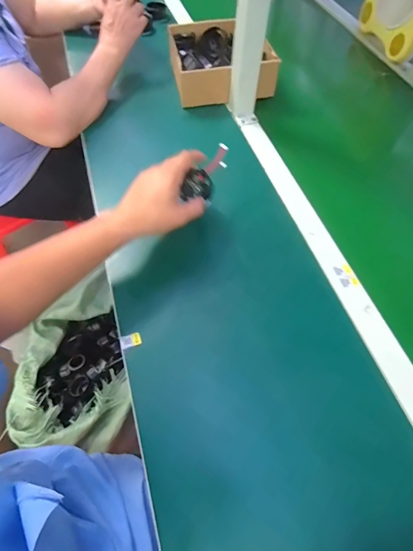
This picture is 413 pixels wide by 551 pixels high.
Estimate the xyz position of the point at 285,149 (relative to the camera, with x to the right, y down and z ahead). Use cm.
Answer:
(16.9, -26.7, 69.7)

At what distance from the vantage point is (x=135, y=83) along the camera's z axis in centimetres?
71.5

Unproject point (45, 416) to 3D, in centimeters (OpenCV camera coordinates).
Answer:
(-38.0, 33.3, 77.3)

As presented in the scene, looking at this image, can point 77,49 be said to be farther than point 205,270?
Yes

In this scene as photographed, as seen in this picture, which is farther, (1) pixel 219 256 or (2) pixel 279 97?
(2) pixel 279 97

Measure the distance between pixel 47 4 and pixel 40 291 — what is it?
792 millimetres

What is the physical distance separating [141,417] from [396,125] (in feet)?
2.831

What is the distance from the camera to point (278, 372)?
426 millimetres

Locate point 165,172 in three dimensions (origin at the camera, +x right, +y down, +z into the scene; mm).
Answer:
(-53, -132, 420)

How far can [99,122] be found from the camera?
638mm

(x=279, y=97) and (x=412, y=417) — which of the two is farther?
(x=279, y=97)

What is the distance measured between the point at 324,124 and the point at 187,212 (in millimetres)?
453

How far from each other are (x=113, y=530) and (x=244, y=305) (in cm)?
30.7

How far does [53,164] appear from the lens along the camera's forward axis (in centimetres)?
81.4

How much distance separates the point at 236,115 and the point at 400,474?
62.9 cm

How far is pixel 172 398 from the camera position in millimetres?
428

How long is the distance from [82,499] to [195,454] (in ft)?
0.470

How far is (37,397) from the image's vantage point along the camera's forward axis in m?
0.786

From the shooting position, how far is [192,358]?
1.450 feet

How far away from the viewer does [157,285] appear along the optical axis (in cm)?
45.9

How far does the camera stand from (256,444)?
39.9 centimetres

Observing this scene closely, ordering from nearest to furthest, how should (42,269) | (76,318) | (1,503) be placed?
(1,503) < (42,269) < (76,318)

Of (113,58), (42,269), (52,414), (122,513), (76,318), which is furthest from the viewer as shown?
(76,318)
